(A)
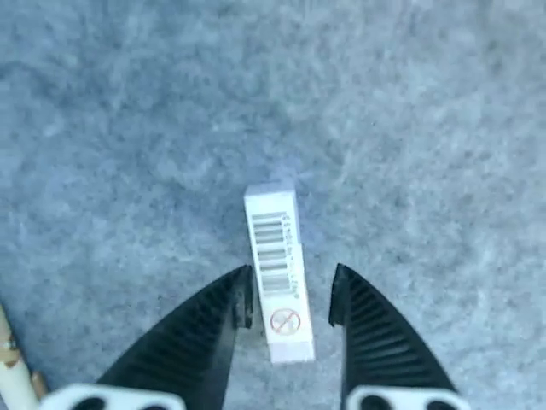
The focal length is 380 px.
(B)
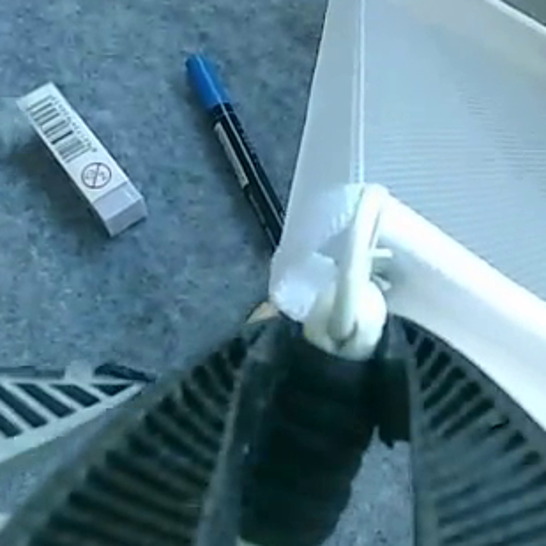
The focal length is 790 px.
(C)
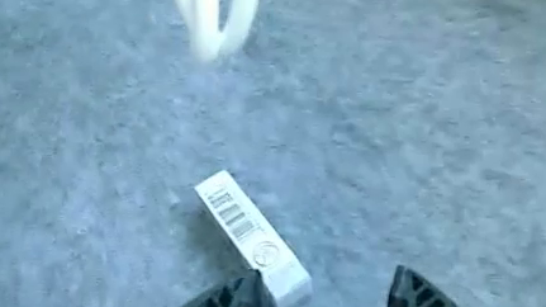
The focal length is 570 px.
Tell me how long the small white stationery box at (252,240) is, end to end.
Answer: 6.2cm
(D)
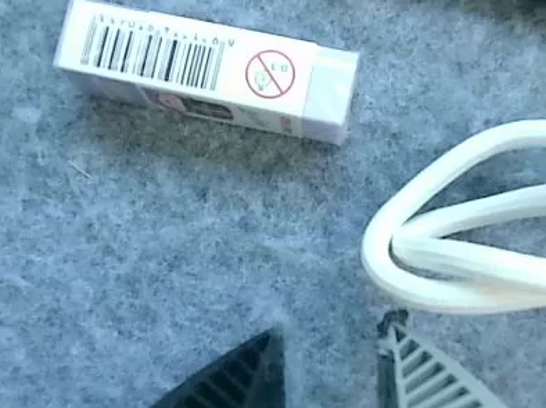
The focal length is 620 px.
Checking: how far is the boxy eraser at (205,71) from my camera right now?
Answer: 12.3cm
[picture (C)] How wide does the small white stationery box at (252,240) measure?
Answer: 1.5cm
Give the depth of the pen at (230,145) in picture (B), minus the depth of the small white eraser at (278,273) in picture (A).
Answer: 18.0cm
